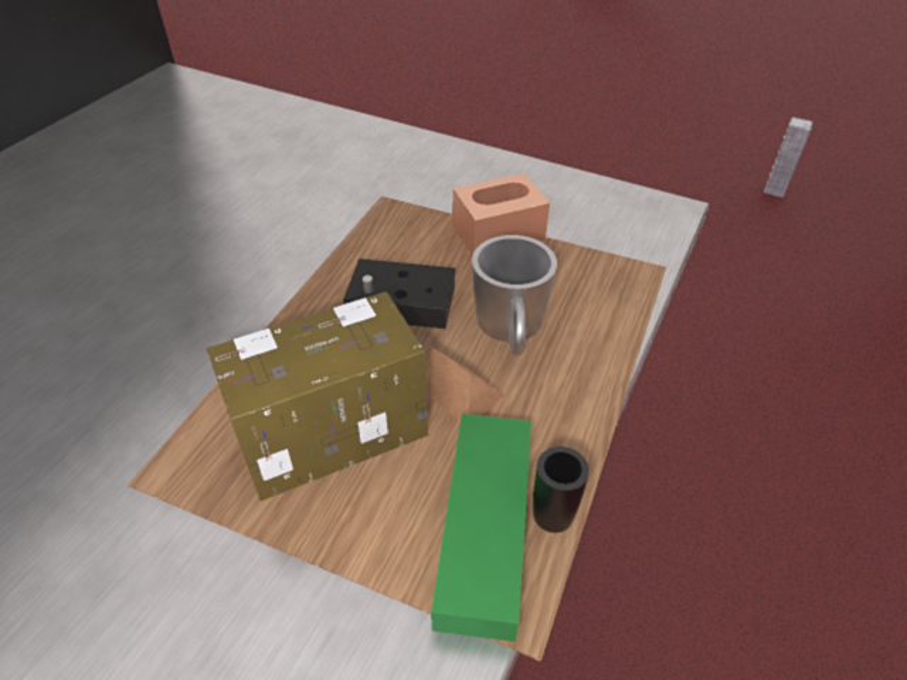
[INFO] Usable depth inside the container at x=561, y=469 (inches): 2 inches
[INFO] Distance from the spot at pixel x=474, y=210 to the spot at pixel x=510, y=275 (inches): 3 inches
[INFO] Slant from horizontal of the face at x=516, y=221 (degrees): 90°
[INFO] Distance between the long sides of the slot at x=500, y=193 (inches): 1 inch
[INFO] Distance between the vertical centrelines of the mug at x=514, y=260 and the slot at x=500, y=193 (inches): 5 inches
